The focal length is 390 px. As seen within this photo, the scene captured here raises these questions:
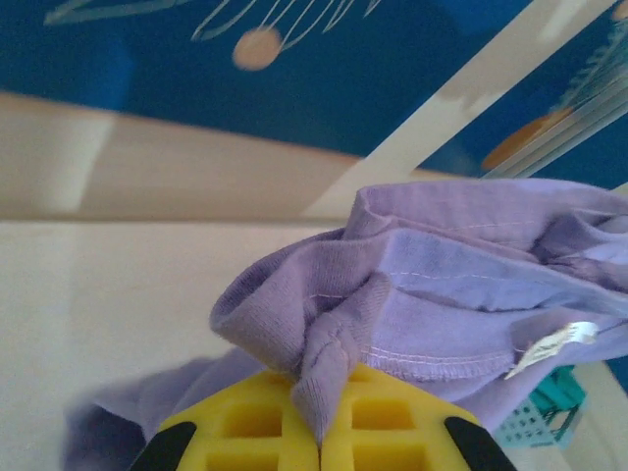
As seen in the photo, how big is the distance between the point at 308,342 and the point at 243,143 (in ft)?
1.065

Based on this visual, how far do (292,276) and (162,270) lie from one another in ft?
1.099

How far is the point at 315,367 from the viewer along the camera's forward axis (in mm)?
68

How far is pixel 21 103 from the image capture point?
0.806 feet

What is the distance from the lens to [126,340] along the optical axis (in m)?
0.324

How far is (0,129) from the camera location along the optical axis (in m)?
0.256

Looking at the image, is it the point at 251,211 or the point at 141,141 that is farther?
the point at 251,211

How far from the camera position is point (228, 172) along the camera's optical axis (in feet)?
1.316

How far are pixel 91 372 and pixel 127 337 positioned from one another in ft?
0.125

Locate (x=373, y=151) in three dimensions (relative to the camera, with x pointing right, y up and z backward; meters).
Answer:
(0.074, 0.105, -0.487)

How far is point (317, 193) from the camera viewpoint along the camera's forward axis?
1.725 ft

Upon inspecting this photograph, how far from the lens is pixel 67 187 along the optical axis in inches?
12.92

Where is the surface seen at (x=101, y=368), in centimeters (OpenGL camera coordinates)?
(-16.8, -10.6, -30.2)

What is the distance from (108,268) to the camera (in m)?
0.347

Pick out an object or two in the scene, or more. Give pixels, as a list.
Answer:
- small white label [549, 343]

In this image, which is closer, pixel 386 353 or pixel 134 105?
pixel 386 353

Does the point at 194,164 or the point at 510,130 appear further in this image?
the point at 510,130

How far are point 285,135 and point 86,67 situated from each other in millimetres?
185
